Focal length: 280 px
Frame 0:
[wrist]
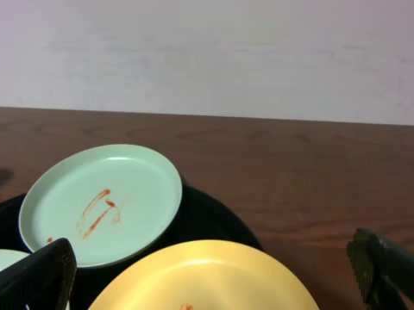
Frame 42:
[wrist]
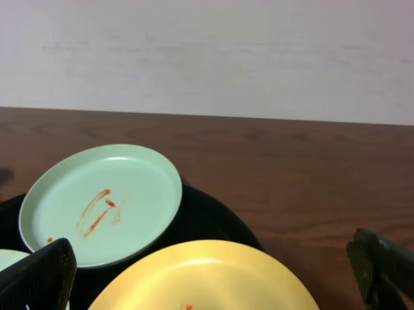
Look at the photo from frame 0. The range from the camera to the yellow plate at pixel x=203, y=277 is 25.5 cm.
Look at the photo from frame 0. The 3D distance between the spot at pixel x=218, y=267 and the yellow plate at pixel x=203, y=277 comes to 1.7 cm.
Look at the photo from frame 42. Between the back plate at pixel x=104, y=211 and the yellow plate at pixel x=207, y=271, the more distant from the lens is the back plate.
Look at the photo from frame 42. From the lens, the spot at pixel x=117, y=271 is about 27.3 cm away.
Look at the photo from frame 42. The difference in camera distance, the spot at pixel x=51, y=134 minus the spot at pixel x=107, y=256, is 26.4 cm.
